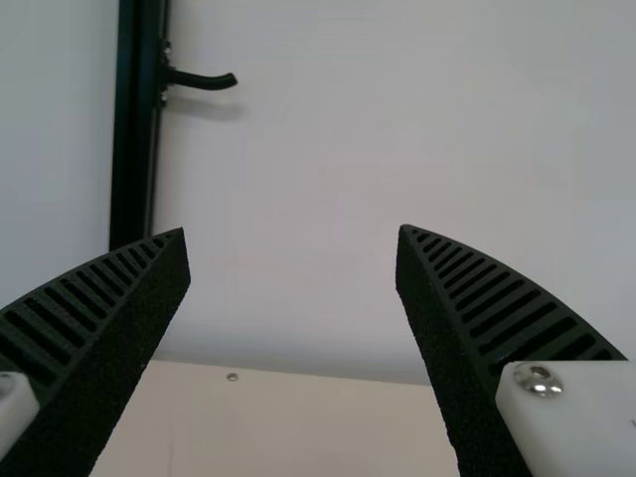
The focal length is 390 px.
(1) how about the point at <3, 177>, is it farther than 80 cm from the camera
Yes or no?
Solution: No
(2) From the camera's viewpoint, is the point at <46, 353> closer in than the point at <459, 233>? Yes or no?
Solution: Yes
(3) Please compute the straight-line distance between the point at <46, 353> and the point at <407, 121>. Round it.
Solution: Approximately 49 cm.
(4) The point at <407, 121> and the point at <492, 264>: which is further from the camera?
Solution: The farther one is the point at <407, 121>.
